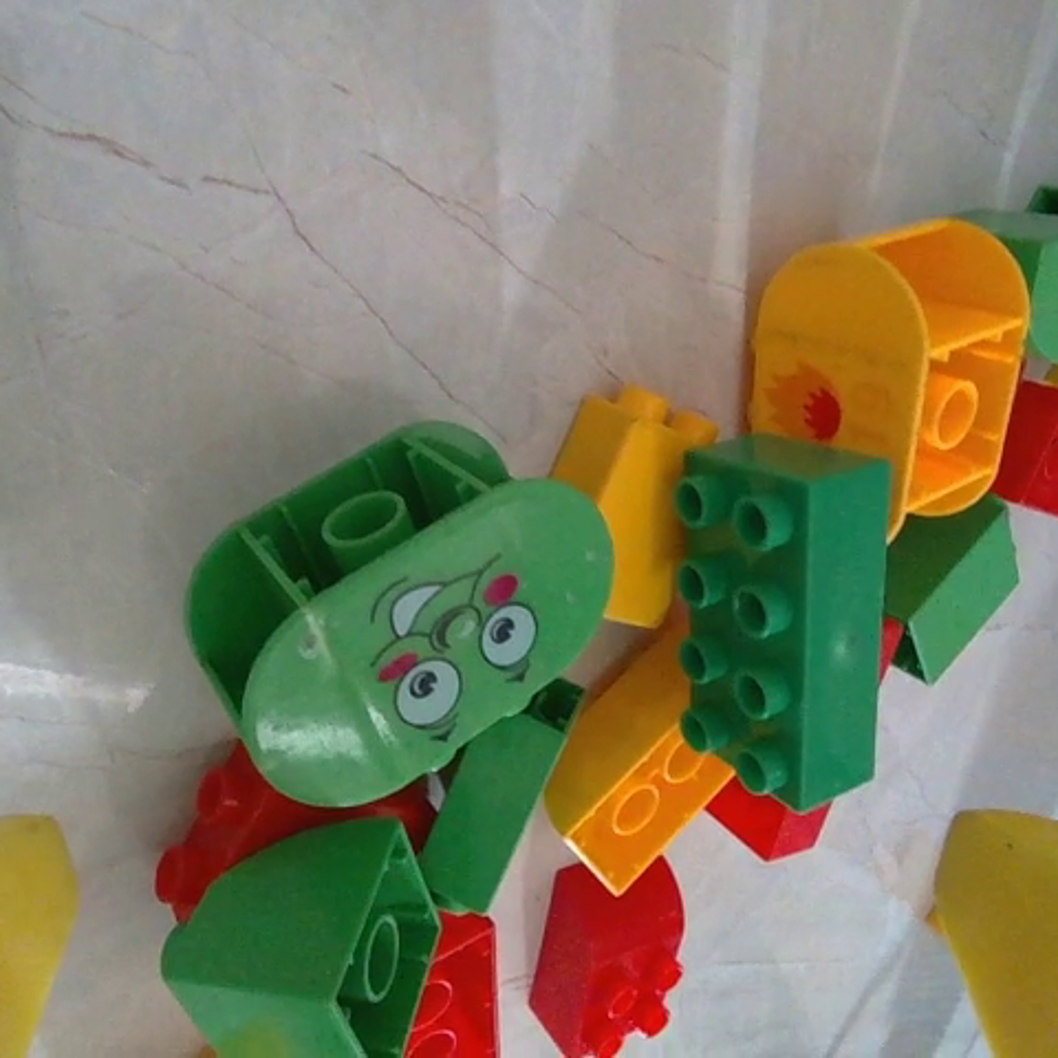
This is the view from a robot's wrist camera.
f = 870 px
Q1. Sweeping sideways from the photo's centre, which direction gets you to the edge without ever passing the orange lego at <889, 336>, left or right?
A1. left

Q2. Suppose a leash fixed at the camera lets a toy go as far as the green brick at <953, 567> at most. Could the toy get to the green lego at <785, 516>?
A2. yes

Q3. Suppose the green lego at <785, 516> and the green brick at <953, 567> swapped spots. In the image, which side of the green brick at <953, 567> would the green lego at <785, 516> then be on: left or right?
A3. right

Q4. A rangefinder aimed at the green brick at <953, 567> accidentally measured the green lego at <785, 516> instead. Is the resulting reading for the green brick at <953, 567> too low or too high?
A4. too low

Q5. If this shot were displayed mirrored, like a selfie preview, is the green brick at <953, 567> on the right or left of the green lego at <785, 516>?
A5. left

